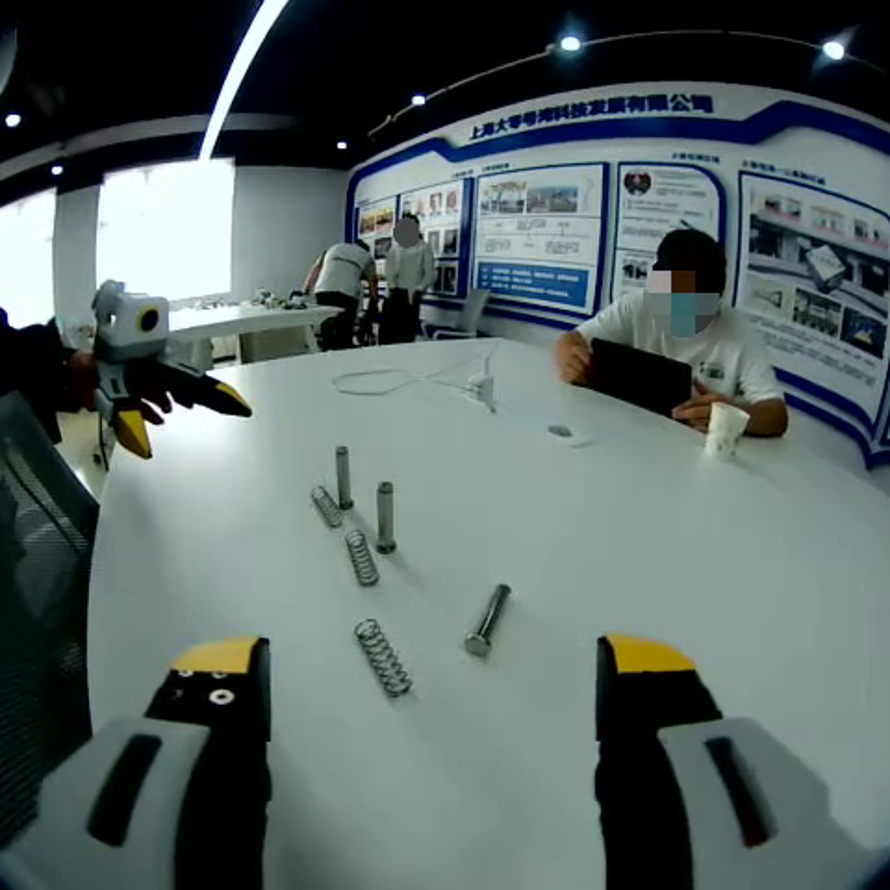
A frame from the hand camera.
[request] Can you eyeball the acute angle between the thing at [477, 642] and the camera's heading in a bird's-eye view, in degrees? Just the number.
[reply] 26
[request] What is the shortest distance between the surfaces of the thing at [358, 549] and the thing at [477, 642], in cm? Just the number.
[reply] 8.0
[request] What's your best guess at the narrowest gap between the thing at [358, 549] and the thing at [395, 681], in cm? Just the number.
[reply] 3.7
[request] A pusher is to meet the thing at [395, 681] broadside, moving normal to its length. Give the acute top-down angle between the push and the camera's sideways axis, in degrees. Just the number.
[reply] 31
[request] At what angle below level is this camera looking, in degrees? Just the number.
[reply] 24
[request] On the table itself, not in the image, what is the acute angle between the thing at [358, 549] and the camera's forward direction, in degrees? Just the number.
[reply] 25
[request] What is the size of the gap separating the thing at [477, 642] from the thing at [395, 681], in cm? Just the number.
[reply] 4.0
